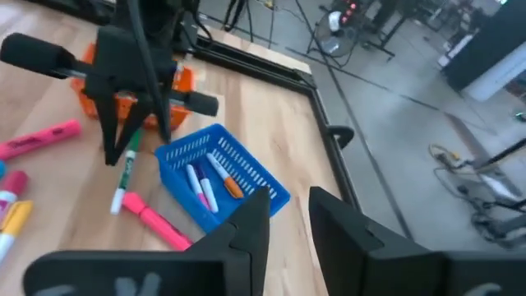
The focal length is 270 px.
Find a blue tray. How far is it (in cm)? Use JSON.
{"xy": [185, 148], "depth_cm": 35.3}
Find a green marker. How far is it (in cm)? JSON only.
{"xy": [127, 174], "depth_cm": 33.4}
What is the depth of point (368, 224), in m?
0.071
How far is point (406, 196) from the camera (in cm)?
221.8
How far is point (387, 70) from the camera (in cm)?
417.6
